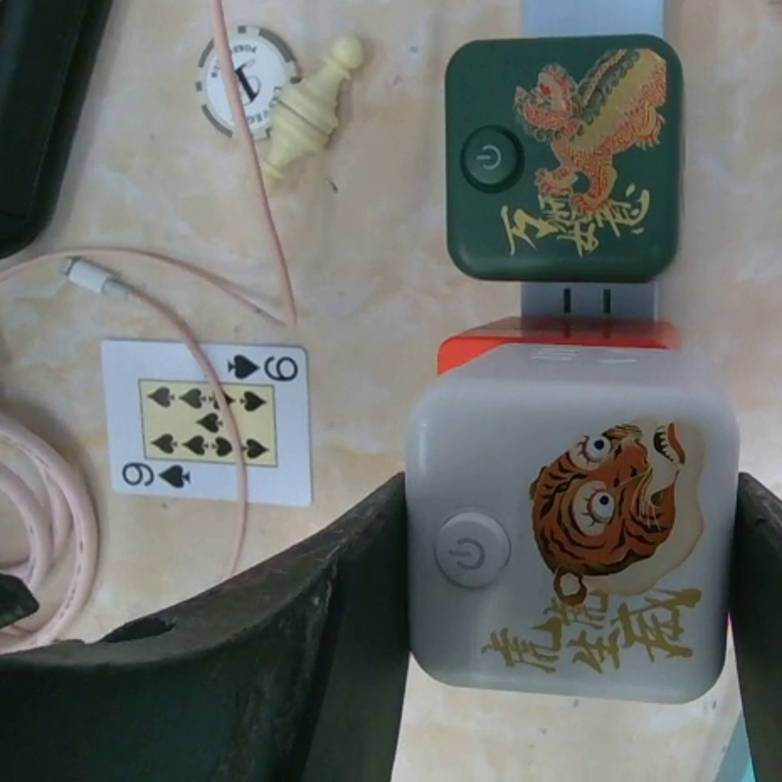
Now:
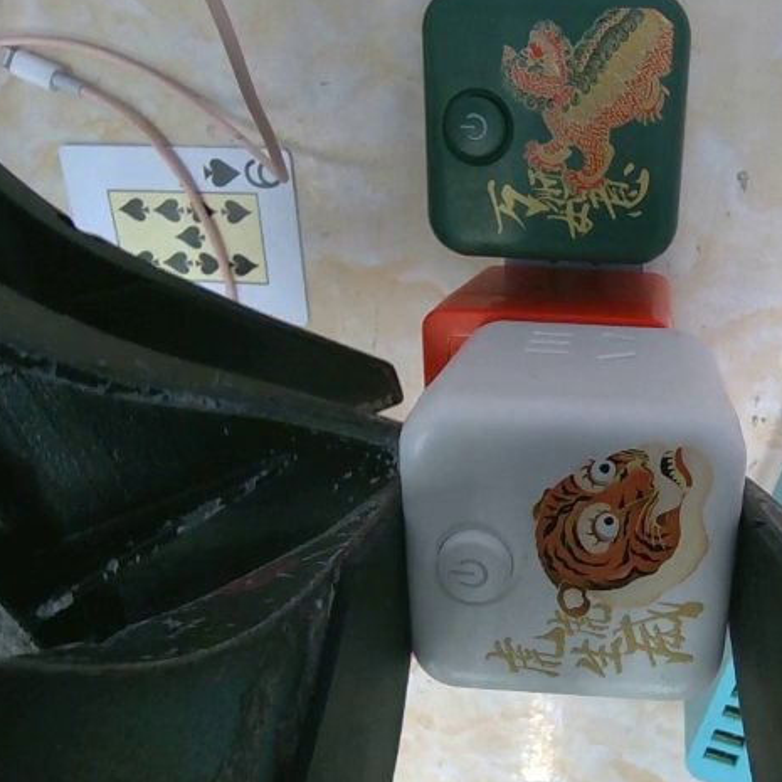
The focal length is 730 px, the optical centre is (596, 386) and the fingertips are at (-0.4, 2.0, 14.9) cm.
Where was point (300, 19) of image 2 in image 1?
[323, 239]
